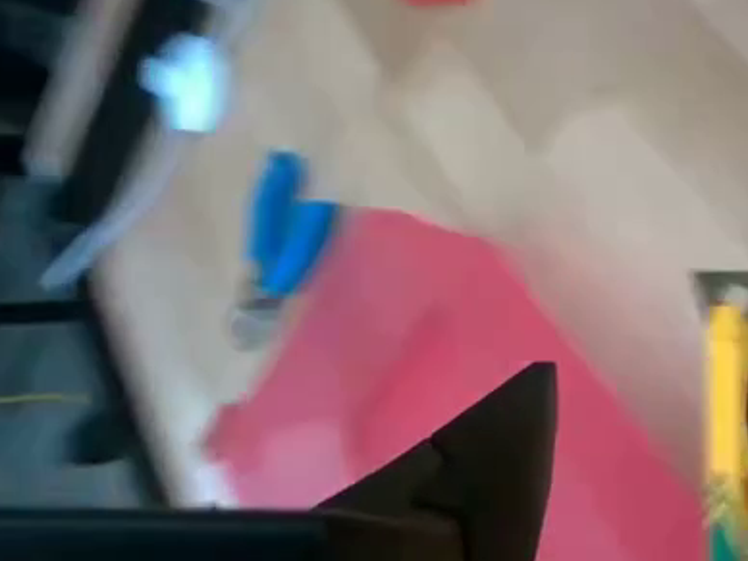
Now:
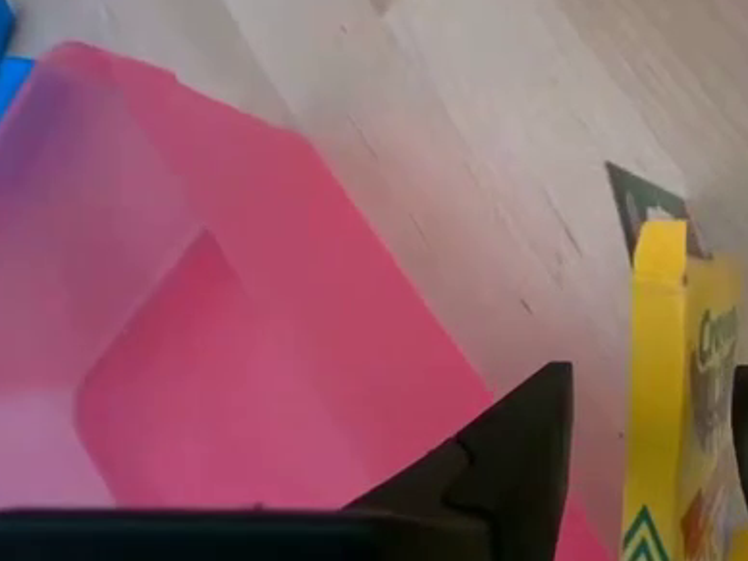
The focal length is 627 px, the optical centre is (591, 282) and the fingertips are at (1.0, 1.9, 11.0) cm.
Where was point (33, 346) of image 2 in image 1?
[320, 393]
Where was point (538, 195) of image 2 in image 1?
[652, 279]
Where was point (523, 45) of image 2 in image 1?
[634, 174]
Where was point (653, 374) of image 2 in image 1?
[722, 393]
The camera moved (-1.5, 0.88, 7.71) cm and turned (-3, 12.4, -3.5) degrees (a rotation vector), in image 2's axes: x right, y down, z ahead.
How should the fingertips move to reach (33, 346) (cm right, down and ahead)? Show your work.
Same point in image 1: (320, 393)
Lens distortion: small
With the camera's turn undone = (320, 393) rotated by (3, -12.4, 3.5) degrees = (136, 348)
Disparity in x = 136 − 33 = 103 px
Pixels from centre = 136 − 591 = -455 px
Depth = (focal length × move right − pixels from centre × move ahead) ÷ disparity = (627 × (-1.5) − (-455) × 7.71) ÷ 103 = (-940.5 − (-3508.05)) ÷ 103 = 2567.55 ÷ 103 = 24.9 cm
Right of the camera ≈ -22.5 cm
Down from the camera ≈ 2.6 cm
Offset = (right, down, depth) − fingertips = (-22.5, 2.6, 24.9) − (1.0, 1.9, 11.0) = (-23.5, 0.7, 13.9) cm
Is that point where the fingertips would close? no
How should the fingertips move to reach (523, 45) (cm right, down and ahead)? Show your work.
Same point in image 1: (634, 174)
Lens distortion: small
With the camera's turn undone = (634, 174) rotated by (3, -12.4, 3.5) degrees = (505, 137)
Disparity in y = 137 − 45 = 92 px
Pixels from centre = 137 − 282 = -145 px
Depth = (focal length × move down − pixels from centre × move ahead) ÷ disparity = (627 × 0.88 − (-145) × 7.71) ÷ 92 = (551.76 − (-1117.95)) ÷ 92 = 1669.71 ÷ 92 = 18.1 cm
Right of the camera = (x − centre x) × depth ÷ focal length = (523 − 591) × 18.1 ÷ 627 = -2.0 cm
Down from the camera = (y − centre y) × depth ÷ focal length = (45 − 282) × 18.1 ÷ 627 = -6.8 cm
Offset = (right, down, depth) − fingertips = (-2.0, -6.8, 18.1) − (1.0, 1.9, 11.0) = (-3.0, -8.7, 7.1) cm
Is that point where the fingertips would close? no
